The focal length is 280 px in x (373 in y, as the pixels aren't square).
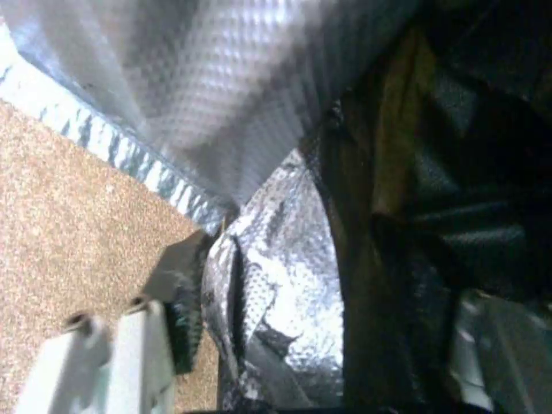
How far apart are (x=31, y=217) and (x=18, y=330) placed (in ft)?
0.289

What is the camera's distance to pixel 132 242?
322 millimetres

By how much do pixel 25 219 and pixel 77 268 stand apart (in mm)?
67

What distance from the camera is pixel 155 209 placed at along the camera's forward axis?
0.334 meters

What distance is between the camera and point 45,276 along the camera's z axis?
0.966 ft

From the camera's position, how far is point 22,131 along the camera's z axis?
0.313m

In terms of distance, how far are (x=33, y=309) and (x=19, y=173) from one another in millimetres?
112

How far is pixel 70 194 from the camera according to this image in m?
0.314

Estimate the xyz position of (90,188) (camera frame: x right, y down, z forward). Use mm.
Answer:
(-213, -18, 320)

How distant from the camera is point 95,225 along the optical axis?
1.034 feet

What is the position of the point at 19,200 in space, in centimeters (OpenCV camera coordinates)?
(-27.8, -0.6, 30.1)

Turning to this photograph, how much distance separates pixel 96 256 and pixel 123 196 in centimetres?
5.7

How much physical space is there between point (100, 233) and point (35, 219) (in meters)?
0.065

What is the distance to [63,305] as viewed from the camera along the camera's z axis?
0.294 metres

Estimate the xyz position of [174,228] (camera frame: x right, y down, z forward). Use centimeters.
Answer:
(-12.1, 1.8, 33.5)

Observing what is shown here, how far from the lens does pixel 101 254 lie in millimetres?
311

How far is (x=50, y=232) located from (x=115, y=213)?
6.5 centimetres

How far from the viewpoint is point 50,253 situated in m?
0.299
